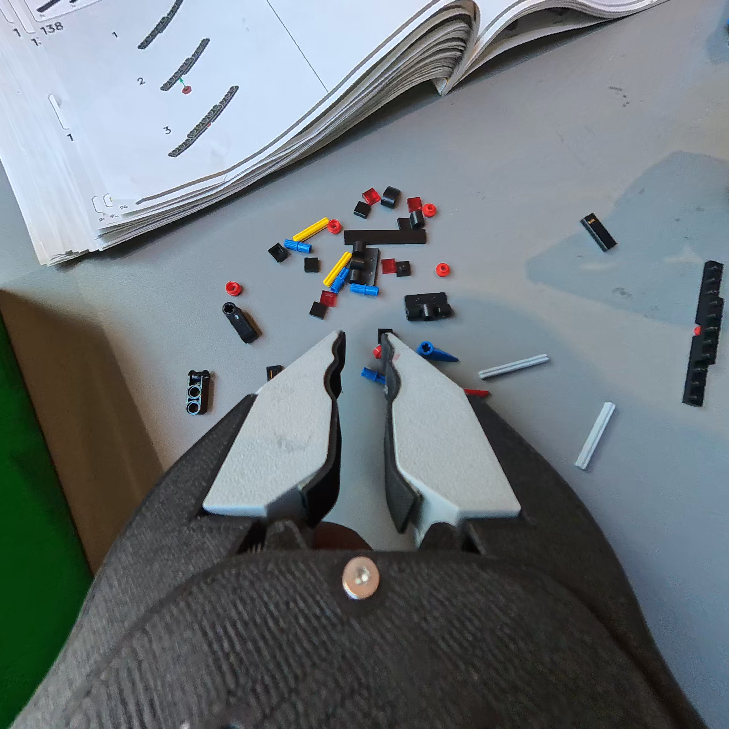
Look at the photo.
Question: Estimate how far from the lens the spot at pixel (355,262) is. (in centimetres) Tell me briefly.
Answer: The depth is 17.0cm.

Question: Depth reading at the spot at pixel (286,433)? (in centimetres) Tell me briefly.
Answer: It's about 8.1cm away.

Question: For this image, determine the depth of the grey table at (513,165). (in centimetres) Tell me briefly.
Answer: 19.2cm from the camera.

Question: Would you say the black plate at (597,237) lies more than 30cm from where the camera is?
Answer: No.

